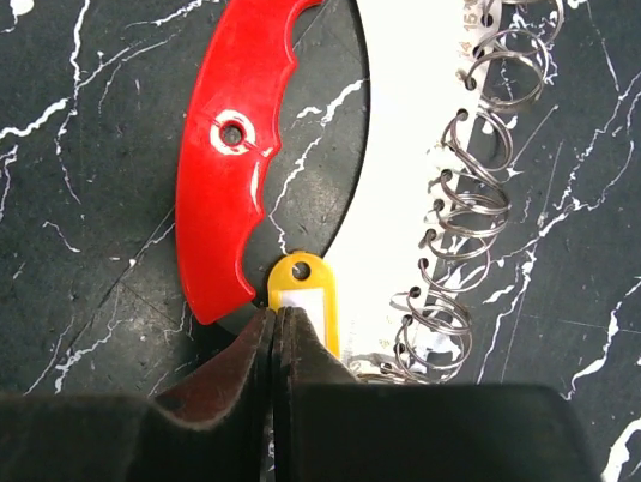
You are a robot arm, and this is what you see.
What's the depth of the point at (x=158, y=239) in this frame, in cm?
14.6
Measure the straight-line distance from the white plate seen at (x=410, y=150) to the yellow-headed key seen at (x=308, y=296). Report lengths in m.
0.058
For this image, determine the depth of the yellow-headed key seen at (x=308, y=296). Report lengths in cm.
15.2
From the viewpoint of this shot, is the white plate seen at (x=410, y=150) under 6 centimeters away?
No
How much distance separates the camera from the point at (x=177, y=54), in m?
0.142
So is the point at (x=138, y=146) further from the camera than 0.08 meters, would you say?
Yes
